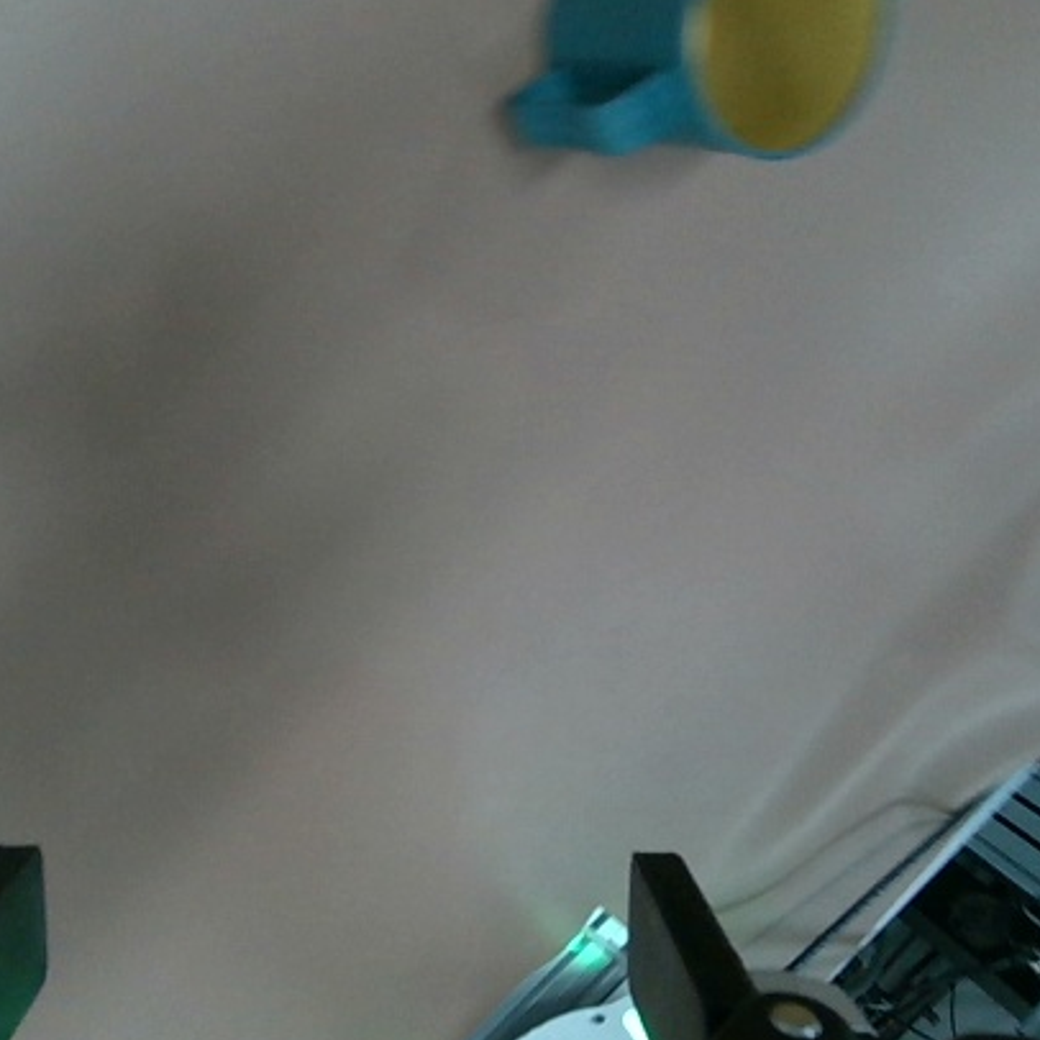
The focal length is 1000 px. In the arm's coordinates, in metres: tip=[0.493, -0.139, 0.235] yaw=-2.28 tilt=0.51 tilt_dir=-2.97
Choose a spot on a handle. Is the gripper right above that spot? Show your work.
Handle: pixel (557, 111)
Going straight down, the gripper lands at: (113, 435)
Error right in the picture ≈ 0.159 m
Error up in the picture ≈ 0.108 m
Picture right, in the arm's axes = (cos(yaw), sin(yaw)) = (cos(-2.28), sin(-2.28)) = (-0.651, -0.759)
Picture up, in the arm's axes = (-sin(yaw), cos(yaw)) = (0.759, -0.651)
Move = error right × picture right + error up × picture up = 0.159 × (-0.651, -0.759) + 0.108 × (0.759, -0.651) = (-0.022, -0.191) m
New position = tip + move = (0.493, -0.139) + (-0.022, -0.191) = (0.471, -0.330) m
Distance to move = √((-0.022)² + (-0.191)²) = 0.192 m
Lined up (within 0.02 m)? 0.192 ≥ 0.02, so no
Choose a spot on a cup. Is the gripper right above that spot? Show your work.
Cup: pixel (767, 47)
Going straight down, the gripper lands at: (113, 435)
Error right in the picture ≈ 0.240 m
Error up in the picture ≈ 0.128 m
Picture right, in the arm's axes = (cos(yaw), sin(yaw)) = (cos(-2.28), sin(-2.28)) = (-0.651, -0.759)
Picture up, in the arm's axes = (-sin(yaw), cos(yaw)) = (0.759, -0.651)
Move = error right × picture right + error up × picture up = 0.240 × (-0.651, -0.759) + 0.128 × (0.759, -0.651) = (-0.059, -0.265) m
New position = tip + move = (0.493, -0.139) + (-0.059, -0.265) = (0.434, -0.404) m
Distance to move = √((-0.059)² + (-0.265)²) = 0.271 m
Lined up (within 0.02 m)? 0.271 ≥ 0.02, so no
